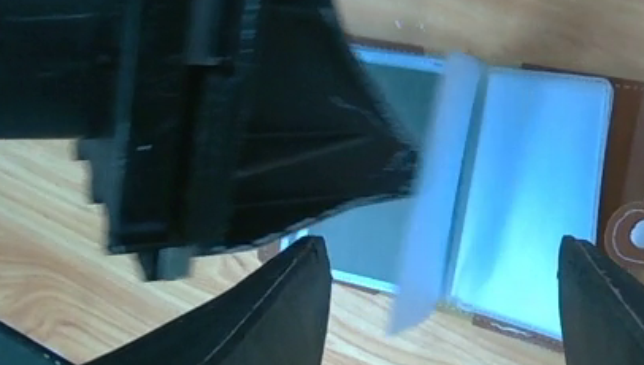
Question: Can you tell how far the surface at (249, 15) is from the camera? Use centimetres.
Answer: The camera is 14.2 centimetres from the surface at (249, 15).

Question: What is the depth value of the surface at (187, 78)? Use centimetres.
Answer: The depth is 14.8 centimetres.

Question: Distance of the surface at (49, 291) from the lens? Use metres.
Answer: Its depth is about 0.375 metres.

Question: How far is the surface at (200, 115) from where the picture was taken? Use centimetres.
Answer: It's 15.1 centimetres away.

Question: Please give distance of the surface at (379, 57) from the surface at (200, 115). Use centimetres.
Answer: Somewhere around 13.4 centimetres.

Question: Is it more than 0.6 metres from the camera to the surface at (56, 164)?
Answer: No.

